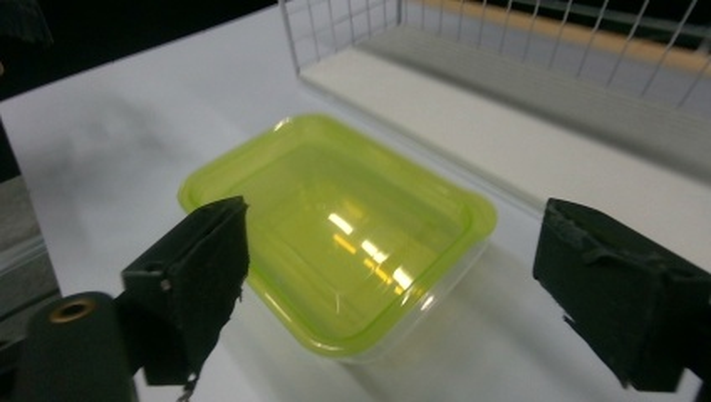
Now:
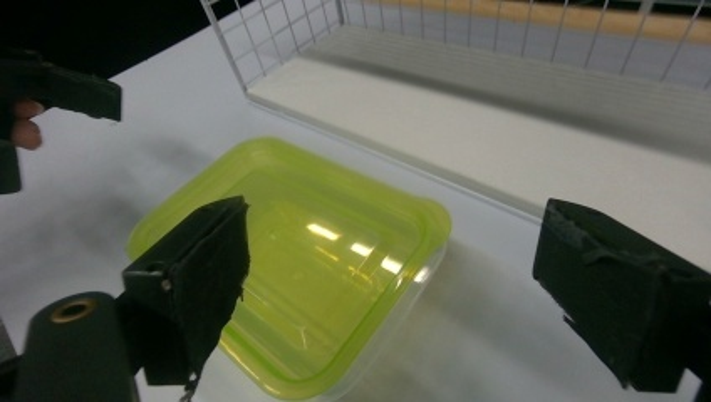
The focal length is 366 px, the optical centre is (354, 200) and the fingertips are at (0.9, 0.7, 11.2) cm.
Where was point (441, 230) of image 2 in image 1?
[487, 224]
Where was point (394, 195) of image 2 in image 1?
[443, 185]
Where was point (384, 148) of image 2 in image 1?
[429, 144]
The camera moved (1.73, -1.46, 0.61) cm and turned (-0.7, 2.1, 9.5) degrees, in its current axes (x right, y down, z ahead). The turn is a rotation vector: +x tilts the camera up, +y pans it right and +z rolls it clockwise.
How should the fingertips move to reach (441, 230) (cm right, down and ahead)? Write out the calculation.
In image 1: (487, 224)
Lens distortion: small
Without the rotation = (487, 224) rotated by (0.7, -2.1, -9.5) degrees = (474, 198)
Parallax in x = 474 - 441 = 33 px
Pixels from centre = 474 - 354 = 120 px
Depth = (focal length * move right - pixels from centre * move ahead) / parallax = (366 * 1.73 - 120 * 0.61) / 33 = (633.18 - 73.2) / 33 = 559.98 / 33 = 17.0 cm
Right of the camera = (x - centre x) * depth / focal length = (441 - 354) * 17.0 / 366 = 4.0 cm
Down from the camera = (y - centre y) * depth / focal length = (230 - 200) * 17.0 / 366 = 1.4 cm
From the fingertips = (right, down, depth) - fingertips = (4.0, 1.4, 17.0) - (0.9, 0.7, 11.2) = (3.1, 0.7, 5.8) cm
Would the fingertips close on that exact spot? no
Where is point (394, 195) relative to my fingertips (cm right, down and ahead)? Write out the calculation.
In image 1: (443, 185)
Lens distortion: small
Without the rotation = (443, 185) rotated by (0.7, -2.1, -9.5) degrees = (425, 167)
Parallax in x = 425 - 394 = 31 px
Pixels from centre = 425 - 354 = 71 px
Depth = (focal length * move right - pixels from centre * move ahead) / parallax = (366 * 1.73 - 71 * 0.61) / 31 = (633.18 - 43.31) / 31 = 589.87 / 31 = 19.0 cm
Right of the camera = (x - centre x) * depth / focal length = (394 - 354) * 19.0 / 366 = 2.1 cm
Down from the camera = (y - centre y) * depth / focal length = (195 - 200) * 19.0 / 366 = -0.3 cm
From the fingertips = (right, down, depth) - fingertips = (2.1, -0.3, 19.0) - (0.9, 0.7, 11.2) = (1.2, -1.0, 7.8) cm
Would the fingertips close on that exact spot? no
